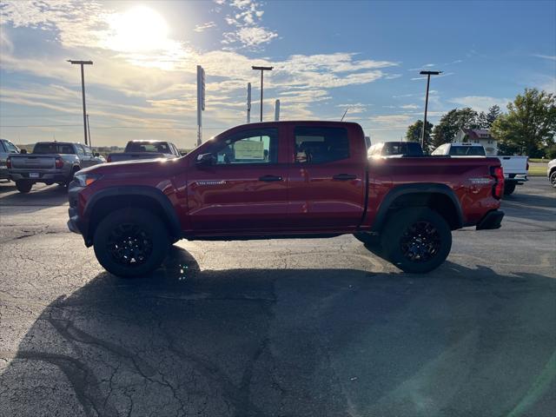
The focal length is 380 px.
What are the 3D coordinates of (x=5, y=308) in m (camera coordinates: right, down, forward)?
(-2.78, 1.02, 3.84)

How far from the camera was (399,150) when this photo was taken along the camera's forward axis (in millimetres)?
16734

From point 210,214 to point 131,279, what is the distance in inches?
51.3

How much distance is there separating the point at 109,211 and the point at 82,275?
0.90 m

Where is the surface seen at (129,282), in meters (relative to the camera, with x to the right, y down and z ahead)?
(-1.84, 0.92, 4.68)

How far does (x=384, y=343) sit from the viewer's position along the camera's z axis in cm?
324

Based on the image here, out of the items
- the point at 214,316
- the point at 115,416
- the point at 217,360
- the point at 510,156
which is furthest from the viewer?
the point at 510,156

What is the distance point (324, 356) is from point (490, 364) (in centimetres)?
128

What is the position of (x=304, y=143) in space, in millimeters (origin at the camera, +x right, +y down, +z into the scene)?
(347, -848, 4934)

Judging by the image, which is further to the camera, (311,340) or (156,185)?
(156,185)

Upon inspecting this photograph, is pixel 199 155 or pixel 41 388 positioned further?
pixel 199 155

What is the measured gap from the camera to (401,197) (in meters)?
5.07

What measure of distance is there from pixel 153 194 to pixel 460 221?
407 centimetres

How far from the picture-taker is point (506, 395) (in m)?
2.55

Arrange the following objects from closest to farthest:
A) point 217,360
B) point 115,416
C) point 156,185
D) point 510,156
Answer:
point 115,416
point 217,360
point 156,185
point 510,156

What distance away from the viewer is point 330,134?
5.03 meters

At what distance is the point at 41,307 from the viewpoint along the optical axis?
12.7 feet

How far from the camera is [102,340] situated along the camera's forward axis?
325 centimetres

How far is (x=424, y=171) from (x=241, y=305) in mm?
2932

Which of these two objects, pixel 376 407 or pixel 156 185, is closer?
pixel 376 407

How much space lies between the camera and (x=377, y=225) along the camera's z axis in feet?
16.6

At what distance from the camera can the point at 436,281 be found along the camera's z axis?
483cm

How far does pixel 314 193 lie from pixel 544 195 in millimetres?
14478
